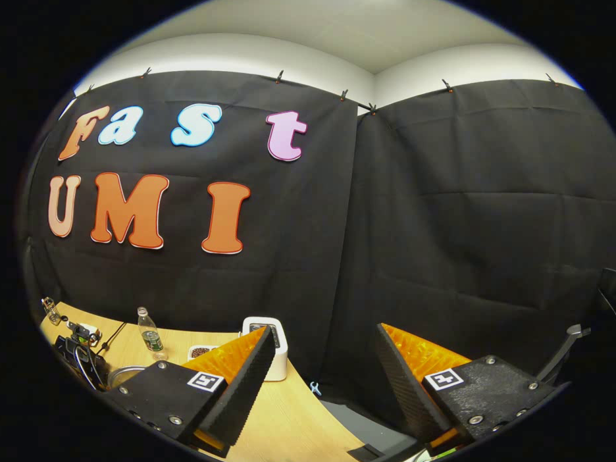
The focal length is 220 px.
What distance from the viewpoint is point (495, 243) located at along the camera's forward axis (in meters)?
0.430

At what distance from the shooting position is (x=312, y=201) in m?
0.905

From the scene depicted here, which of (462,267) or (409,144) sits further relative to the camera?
(409,144)

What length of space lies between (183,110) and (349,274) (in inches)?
44.65

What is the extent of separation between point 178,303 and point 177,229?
0.326 meters

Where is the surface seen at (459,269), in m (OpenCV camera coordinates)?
(0.476, 0.137, 0.530)

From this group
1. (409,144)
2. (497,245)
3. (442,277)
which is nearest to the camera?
(497,245)

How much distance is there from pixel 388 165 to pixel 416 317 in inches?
29.62

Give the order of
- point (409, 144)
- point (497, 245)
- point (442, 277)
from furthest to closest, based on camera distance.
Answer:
1. point (409, 144)
2. point (442, 277)
3. point (497, 245)

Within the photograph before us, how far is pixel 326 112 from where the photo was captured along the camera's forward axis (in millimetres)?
932

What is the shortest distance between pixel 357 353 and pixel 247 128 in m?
1.263

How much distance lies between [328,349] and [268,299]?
0.547 metres

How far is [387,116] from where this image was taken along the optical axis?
913mm

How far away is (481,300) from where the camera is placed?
0.433 m

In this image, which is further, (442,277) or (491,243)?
(442,277)

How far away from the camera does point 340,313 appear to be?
0.996 m

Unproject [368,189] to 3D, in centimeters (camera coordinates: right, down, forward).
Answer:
(29.9, -23.6, 100.4)

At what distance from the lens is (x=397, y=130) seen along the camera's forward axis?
84.5 centimetres

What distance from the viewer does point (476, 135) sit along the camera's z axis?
1.588 ft

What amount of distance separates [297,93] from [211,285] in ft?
3.543

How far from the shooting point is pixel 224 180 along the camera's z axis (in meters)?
0.735

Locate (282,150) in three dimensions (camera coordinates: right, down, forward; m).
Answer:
(-0.115, -0.387, 0.827)

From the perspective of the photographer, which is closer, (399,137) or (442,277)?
(442,277)
